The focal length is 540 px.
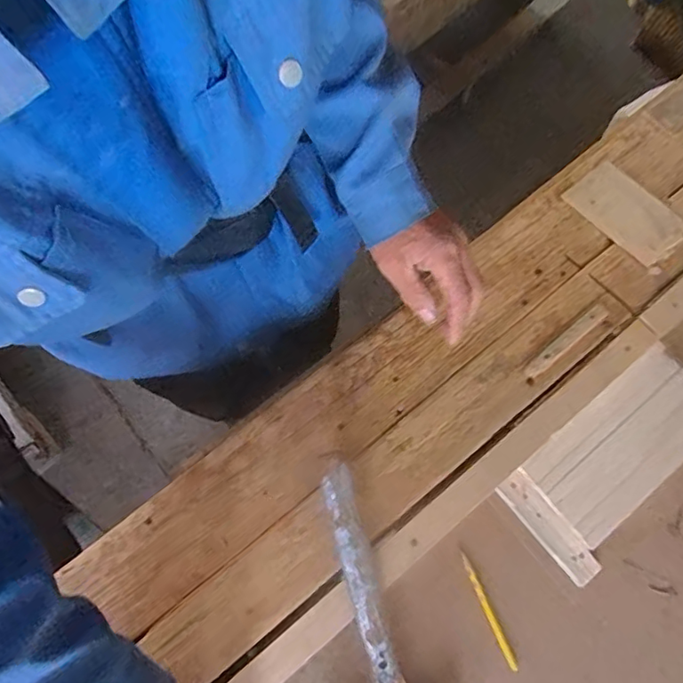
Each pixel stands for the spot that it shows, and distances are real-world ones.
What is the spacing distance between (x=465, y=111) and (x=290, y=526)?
150.7 cm

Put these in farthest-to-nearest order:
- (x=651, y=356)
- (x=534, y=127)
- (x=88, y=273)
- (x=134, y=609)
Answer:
(x=534, y=127) > (x=651, y=356) > (x=134, y=609) > (x=88, y=273)

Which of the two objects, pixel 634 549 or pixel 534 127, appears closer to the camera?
pixel 634 549

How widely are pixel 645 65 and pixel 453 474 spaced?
1406 millimetres

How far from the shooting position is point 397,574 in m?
0.513

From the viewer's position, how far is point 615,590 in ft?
1.811

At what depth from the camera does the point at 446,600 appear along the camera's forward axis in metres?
0.539

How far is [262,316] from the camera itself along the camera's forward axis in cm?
65.0

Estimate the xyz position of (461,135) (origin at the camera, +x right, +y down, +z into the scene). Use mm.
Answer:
(376, -648, 1702)

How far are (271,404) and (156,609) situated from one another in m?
0.223

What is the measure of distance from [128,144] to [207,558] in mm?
410

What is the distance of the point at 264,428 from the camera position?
0.567 meters

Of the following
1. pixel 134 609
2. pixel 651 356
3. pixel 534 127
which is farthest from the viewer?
pixel 534 127

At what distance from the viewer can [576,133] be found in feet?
4.968

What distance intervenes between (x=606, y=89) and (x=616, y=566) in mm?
1362

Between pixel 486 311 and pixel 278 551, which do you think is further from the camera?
pixel 486 311

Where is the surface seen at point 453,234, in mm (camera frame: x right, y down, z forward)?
(94, -89, 451)

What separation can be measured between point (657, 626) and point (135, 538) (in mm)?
532

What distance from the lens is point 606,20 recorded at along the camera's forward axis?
1.466m

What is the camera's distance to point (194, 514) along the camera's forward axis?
0.544 m

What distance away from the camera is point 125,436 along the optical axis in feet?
4.350

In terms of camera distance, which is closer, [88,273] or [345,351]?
[88,273]

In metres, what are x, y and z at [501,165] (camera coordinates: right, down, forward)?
(0.493, -0.543, 1.671)
